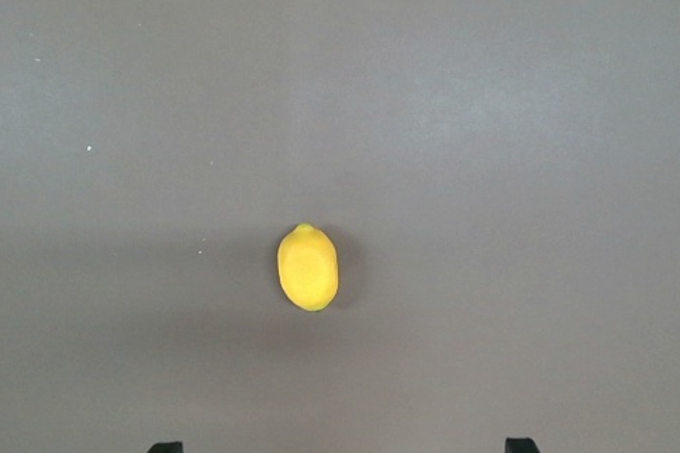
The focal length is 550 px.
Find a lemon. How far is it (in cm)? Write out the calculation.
Location: (307, 255)
Edges: (304, 224), (310, 309)
Size in the image = sqrt((310 - 304)**2 + (309 - 224)**2) = 85 px
Actual size ~ 8.8 cm
Distance from the camera = focal length * actual size / size in the image = 550 * 8.8 / 85 = 56.9 cm
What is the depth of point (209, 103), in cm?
57.3
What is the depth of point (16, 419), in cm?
63.2
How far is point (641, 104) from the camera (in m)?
0.568
